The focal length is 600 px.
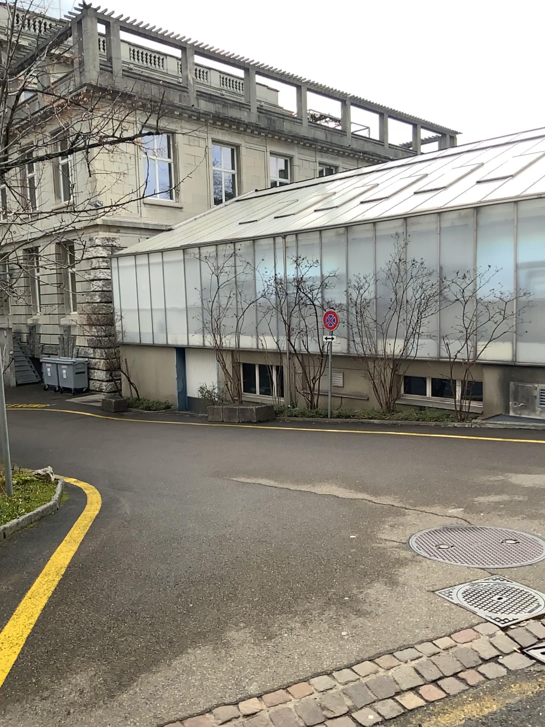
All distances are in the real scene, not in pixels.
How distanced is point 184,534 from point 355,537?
131 centimetres

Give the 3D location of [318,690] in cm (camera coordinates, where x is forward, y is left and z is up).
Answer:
(255, -20, -141)

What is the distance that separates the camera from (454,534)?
446 centimetres

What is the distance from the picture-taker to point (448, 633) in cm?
300

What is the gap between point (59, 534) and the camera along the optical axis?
15.5 feet

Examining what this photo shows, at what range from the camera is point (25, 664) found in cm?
281

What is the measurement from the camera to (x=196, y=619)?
3.20 metres

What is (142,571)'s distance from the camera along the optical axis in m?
3.93

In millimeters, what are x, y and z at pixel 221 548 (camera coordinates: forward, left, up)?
(4352, 360, -1387)

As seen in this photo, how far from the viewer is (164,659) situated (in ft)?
9.22

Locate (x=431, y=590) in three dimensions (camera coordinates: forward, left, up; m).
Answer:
(3.48, -0.92, -1.35)

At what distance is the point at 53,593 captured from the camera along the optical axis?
361 cm

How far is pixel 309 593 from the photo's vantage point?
3.50m

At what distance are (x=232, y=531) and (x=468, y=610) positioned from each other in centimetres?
205
